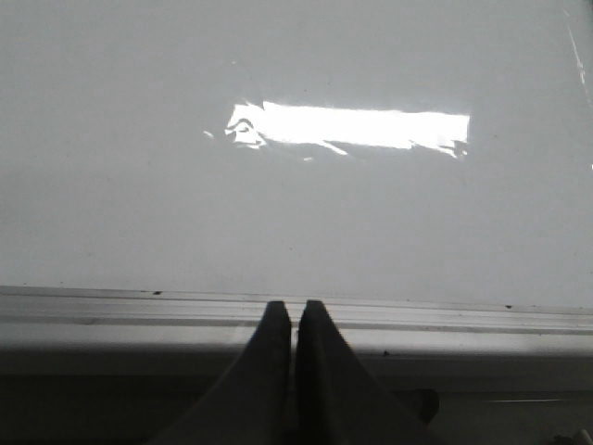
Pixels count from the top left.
Question: Depth estimate for the point at (275, 133), please. (in inches) Leave out the unit.
Answer: 7.6

Question: In this picture, how far from the camera is the point at (523, 232) (inches)? Leave out the unit.
Answer: 8.0

Question: At what distance from the camera does the point at (364, 347) appear (inches)? Leave out the unit.
Answer: 6.2

